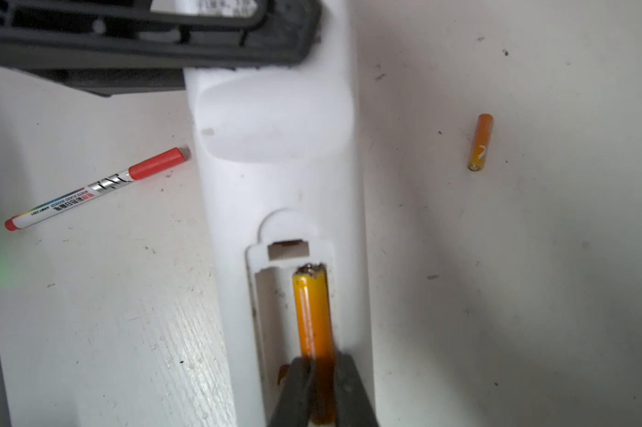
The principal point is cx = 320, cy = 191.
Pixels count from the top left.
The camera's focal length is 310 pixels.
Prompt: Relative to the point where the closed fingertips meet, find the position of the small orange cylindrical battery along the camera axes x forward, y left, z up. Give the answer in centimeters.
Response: (-0.4, 0.2, 1.6)

